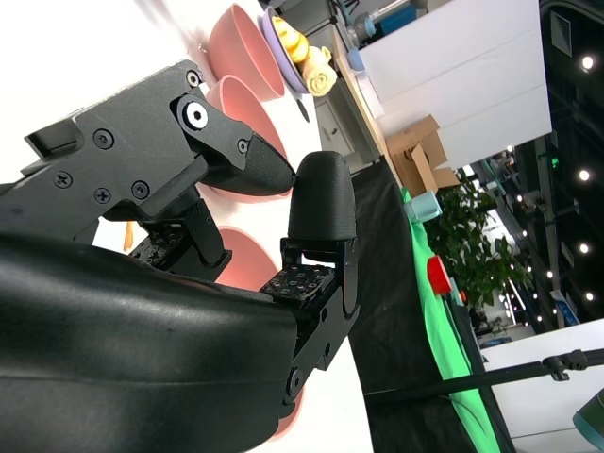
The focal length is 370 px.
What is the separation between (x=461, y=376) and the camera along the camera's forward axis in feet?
2.614

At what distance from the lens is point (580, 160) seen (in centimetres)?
362.3

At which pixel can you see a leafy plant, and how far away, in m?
[472,237], 3.628 m

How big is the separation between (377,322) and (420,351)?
11.9cm

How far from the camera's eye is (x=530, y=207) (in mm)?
3942

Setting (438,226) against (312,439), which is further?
(438,226)

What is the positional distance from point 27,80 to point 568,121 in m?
4.365

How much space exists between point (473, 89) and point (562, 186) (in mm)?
2602

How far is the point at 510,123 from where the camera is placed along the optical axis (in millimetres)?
2180

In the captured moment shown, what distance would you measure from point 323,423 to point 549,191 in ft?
14.562

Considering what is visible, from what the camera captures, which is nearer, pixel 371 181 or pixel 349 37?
pixel 371 181

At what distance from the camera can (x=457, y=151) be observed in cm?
230.1

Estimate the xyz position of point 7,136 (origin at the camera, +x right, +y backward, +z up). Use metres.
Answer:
(-0.149, -0.185, 0.046)

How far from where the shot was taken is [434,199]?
1.052m

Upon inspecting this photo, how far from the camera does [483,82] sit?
2.004 m

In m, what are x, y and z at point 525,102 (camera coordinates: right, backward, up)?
(1.252, -2.089, 0.717)

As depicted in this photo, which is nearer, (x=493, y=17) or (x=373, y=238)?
(x=373, y=238)

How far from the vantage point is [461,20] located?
1794 mm
